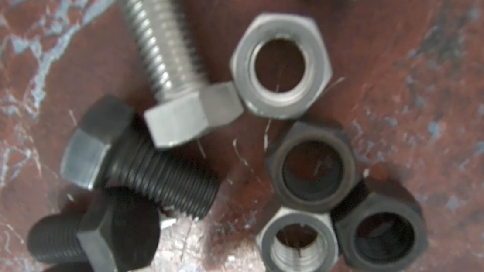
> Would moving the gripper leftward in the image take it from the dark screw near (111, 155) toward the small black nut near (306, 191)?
No
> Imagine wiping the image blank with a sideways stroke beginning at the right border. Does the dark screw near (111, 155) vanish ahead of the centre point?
No
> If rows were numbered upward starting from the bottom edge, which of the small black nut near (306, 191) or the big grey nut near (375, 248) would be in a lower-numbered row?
The big grey nut
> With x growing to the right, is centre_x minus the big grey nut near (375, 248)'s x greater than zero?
No
